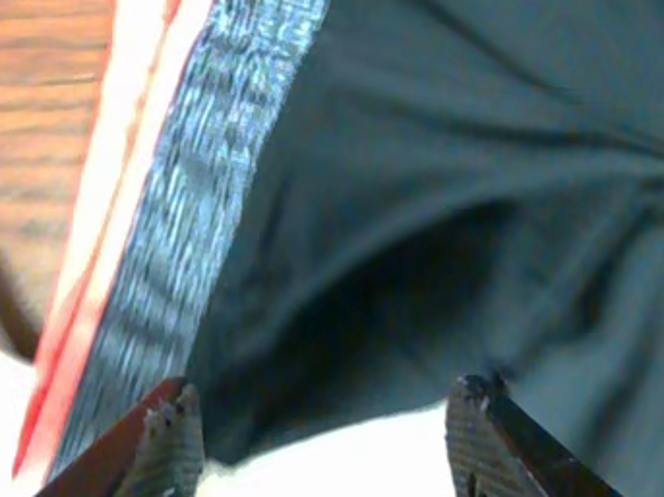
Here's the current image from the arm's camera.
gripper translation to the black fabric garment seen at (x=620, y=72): Right by 11.8 cm, then up by 0.3 cm, then forward by 17.3 cm
